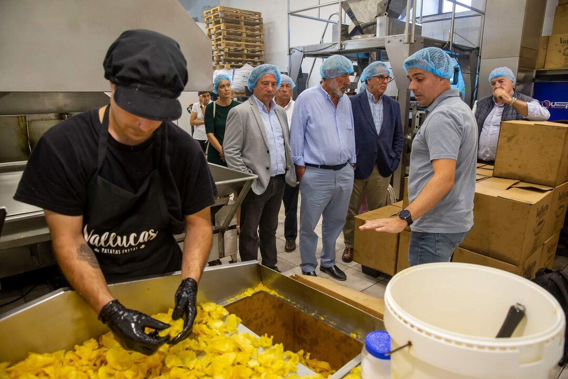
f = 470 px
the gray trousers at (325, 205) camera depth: 10.6 ft
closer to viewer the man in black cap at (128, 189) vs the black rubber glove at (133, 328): The black rubber glove
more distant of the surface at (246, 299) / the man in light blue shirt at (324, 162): The man in light blue shirt at (324, 162)
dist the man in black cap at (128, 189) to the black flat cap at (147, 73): 1.3 ft
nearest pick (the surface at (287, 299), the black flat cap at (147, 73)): The black flat cap at (147, 73)
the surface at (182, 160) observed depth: 5.4 ft
